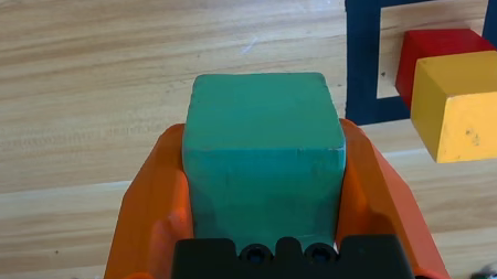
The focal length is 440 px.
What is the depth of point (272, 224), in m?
0.119
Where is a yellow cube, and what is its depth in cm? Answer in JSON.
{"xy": [472, 98], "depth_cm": 19.4}
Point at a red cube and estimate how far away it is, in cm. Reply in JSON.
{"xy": [421, 43], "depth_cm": 24.6}
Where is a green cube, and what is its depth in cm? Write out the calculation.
Position in the image: (263, 153)
Endpoints: (184, 164), (345, 160)
Apparent span = √((345 − 184)² + (164 − 160)²) = 161 px
Physical span ≈ 4.0 cm
Distance = focal length × physical span ÷ apparent span = 440 × 4.0 ÷ 161 = 10.9 cm
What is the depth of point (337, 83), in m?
0.280
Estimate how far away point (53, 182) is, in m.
0.324
